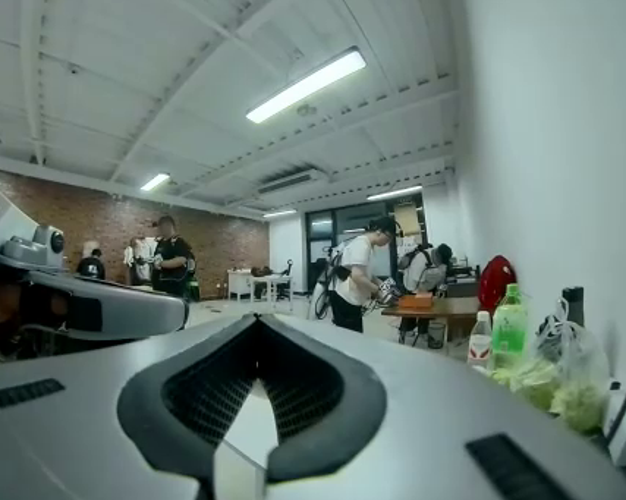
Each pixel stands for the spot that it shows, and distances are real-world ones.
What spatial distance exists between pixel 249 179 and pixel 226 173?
34.24 inches

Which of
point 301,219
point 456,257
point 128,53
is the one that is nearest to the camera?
point 128,53

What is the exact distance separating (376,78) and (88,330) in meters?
2.735

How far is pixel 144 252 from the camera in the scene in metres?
3.608

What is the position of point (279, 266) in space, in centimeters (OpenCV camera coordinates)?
(-89.0, 44.8, 598.5)

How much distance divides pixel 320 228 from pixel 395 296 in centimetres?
388.5

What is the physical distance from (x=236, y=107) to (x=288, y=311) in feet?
13.310

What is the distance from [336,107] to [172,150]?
8.575ft

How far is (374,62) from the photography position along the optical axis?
170.9cm

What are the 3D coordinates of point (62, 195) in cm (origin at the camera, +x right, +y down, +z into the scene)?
(-466.3, -80.7, 241.8)

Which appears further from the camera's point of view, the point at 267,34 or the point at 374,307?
the point at 374,307

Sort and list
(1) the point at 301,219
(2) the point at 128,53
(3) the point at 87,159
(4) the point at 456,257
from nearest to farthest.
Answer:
(2) the point at 128,53
(3) the point at 87,159
(4) the point at 456,257
(1) the point at 301,219

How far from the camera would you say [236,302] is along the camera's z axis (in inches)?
211.39

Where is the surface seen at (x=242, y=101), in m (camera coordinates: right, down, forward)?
(-0.738, -1.672, 2.053)

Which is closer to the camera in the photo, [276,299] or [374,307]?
[374,307]

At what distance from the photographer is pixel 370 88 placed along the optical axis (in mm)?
2098

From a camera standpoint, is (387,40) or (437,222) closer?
(387,40)

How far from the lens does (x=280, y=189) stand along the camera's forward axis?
427.6 centimetres

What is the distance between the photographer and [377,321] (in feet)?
12.989

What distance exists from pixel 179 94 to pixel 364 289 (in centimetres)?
247.4

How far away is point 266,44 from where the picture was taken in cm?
135.5

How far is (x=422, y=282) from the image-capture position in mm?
2724

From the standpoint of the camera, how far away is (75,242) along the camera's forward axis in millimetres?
2703
